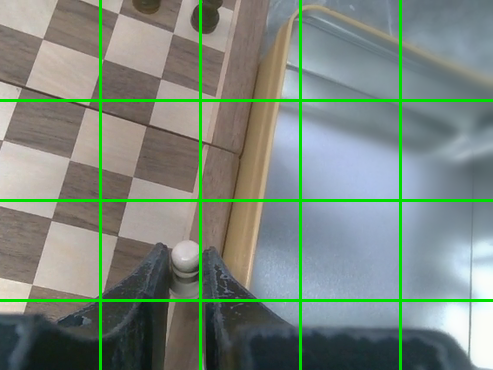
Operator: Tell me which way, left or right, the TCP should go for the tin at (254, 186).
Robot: right
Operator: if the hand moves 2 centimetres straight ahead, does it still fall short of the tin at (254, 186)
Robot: yes
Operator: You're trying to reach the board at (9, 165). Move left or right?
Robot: left
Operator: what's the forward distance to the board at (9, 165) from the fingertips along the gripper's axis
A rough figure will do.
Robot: about 4 centimetres
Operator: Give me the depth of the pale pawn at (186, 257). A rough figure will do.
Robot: about 13 centimetres
